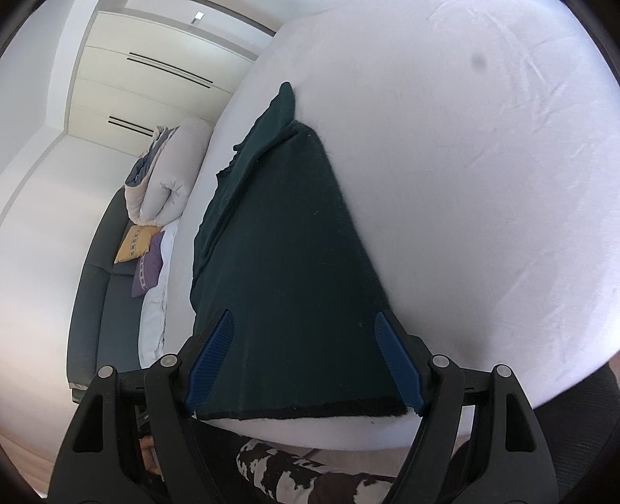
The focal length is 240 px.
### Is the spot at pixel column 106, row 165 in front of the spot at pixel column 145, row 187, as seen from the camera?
no

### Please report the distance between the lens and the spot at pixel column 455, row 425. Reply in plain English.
Close to 41 mm.

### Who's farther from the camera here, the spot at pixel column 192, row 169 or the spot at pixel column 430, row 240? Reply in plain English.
The spot at pixel column 192, row 169, by depth.

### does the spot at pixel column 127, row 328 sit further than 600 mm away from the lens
yes

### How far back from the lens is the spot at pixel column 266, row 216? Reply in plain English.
The spot at pixel column 266, row 216 sits about 288 mm away.

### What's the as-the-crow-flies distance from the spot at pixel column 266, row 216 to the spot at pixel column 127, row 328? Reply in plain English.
It's about 1735 mm.

